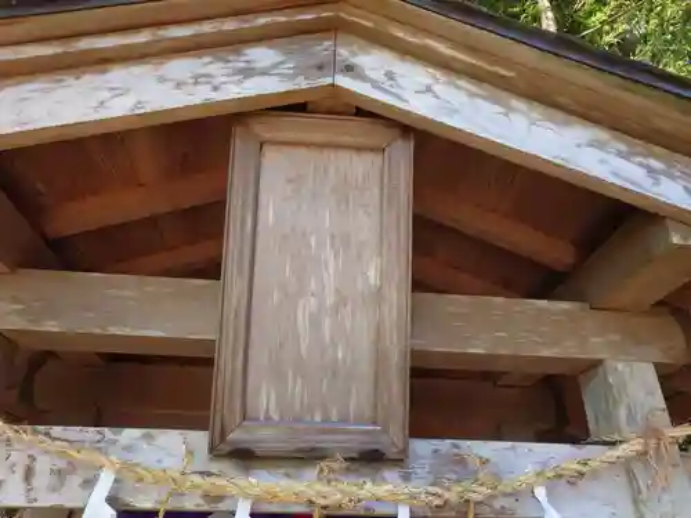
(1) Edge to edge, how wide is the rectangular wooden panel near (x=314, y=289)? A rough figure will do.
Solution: Just about 0.3 meters.
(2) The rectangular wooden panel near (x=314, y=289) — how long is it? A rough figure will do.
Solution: I'd guess 0.6 meters.
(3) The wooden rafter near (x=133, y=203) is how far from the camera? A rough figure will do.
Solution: Around 2.5 meters.
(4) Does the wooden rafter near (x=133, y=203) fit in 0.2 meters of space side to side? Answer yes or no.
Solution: yes
